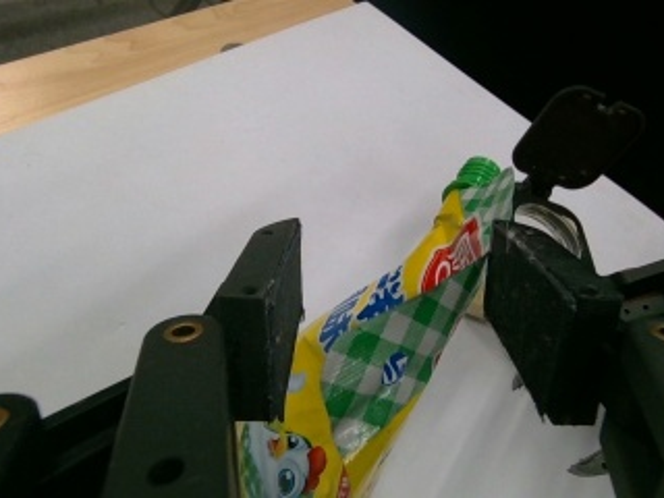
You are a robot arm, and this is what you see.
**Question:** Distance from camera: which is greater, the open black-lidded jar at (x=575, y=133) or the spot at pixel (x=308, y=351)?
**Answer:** open black-lidded jar at (x=575, y=133)

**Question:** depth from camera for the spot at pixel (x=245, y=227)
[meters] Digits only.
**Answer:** 0.340

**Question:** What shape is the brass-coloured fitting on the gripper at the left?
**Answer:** It is round, like a ring.

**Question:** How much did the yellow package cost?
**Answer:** Can't tell from the photo

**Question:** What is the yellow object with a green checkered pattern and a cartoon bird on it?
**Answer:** A snack bag

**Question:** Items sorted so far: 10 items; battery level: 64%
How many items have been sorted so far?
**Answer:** 10 items have been sorted so far.

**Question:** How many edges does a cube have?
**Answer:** 12 edges

